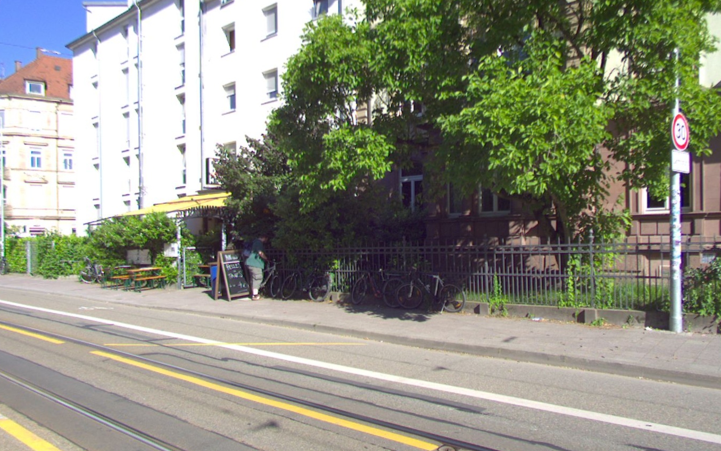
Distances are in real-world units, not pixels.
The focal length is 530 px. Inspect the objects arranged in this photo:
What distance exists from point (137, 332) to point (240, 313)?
318cm

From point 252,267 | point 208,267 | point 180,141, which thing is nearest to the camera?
point 252,267

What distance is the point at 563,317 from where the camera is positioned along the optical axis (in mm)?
9877

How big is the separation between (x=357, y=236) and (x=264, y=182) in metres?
4.65

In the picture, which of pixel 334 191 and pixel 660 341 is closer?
pixel 660 341

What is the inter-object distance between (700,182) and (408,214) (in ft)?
26.8

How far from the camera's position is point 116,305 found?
16056 millimetres

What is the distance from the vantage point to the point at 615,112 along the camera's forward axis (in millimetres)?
8234

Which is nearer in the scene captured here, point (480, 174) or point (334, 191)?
point (480, 174)

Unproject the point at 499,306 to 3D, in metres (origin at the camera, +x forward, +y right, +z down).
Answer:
(10.70, 2.84, 1.61)

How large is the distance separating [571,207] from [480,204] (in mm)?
4843

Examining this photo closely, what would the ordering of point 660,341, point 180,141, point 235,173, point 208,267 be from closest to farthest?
point 660,341, point 235,173, point 208,267, point 180,141

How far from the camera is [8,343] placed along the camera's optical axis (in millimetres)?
8410

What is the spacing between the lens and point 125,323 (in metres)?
11.2

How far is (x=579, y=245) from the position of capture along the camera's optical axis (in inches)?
447

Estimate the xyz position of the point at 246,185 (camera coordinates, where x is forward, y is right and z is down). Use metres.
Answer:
(16.79, -3.56, -1.21)

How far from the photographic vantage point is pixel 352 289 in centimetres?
1301

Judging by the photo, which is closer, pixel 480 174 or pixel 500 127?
pixel 500 127

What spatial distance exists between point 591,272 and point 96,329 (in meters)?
10.0

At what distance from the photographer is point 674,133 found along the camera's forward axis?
8532 millimetres

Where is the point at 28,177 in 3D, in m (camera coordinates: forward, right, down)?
(52.31, -31.87, -4.43)

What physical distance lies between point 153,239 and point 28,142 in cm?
4255

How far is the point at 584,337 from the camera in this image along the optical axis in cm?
847
